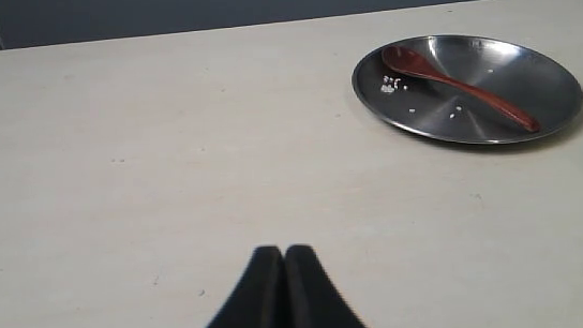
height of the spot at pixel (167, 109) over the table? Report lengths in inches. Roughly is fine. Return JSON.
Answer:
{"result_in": 0}
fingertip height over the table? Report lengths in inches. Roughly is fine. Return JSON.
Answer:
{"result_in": 6}
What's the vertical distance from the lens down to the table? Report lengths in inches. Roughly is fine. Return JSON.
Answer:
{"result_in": 10}
